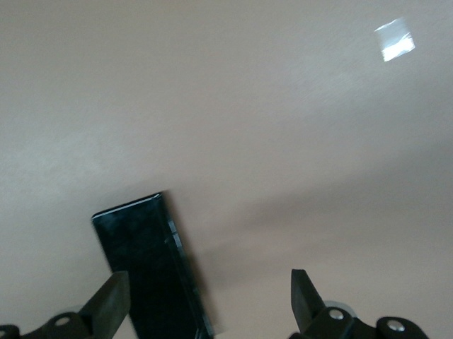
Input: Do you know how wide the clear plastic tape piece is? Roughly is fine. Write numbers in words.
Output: Twenty-seven millimetres.
